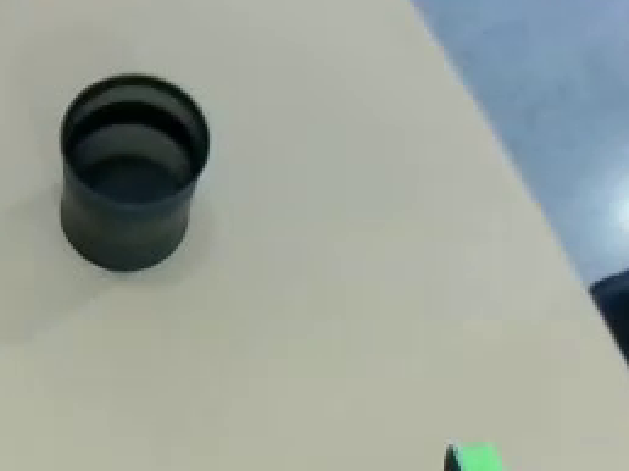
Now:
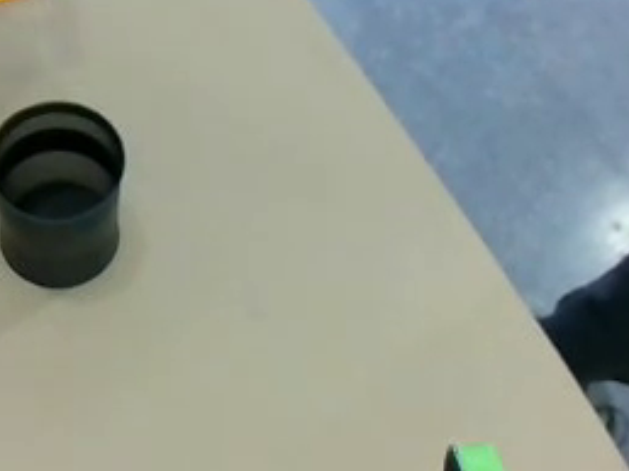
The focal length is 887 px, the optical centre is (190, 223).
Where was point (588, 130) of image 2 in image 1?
[628, 112]
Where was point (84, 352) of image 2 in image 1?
[149, 341]
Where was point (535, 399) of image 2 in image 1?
[604, 411]
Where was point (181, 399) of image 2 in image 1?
[250, 395]
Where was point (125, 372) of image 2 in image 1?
[192, 364]
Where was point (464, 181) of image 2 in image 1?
hidden
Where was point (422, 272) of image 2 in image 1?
[501, 272]
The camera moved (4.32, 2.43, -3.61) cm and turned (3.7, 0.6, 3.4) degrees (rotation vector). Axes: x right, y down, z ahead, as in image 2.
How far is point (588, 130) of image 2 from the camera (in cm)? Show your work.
In image 1: (628, 112)
Lens distortion: too large to triangulate
Depth ≈ 191.9 cm
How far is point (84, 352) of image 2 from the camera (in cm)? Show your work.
In image 1: (149, 341)
Lens distortion: small
Corrected for the turn = (149, 341) rotated by (-3.7, -0.6, -3.4) degrees = (148, 402)
Disparity in x = 148 - 84 = 64 px
Pixels from centre = 148 - 190 = -42 px
Depth = (focal length * move right - pixels from centre * move ahead) / disparity = (887 * 4.32 - (-42) * (-3.61)) / 64 = (3831.84 - 151.62) / 64 = 3680.22 / 64 = 57.5 cm
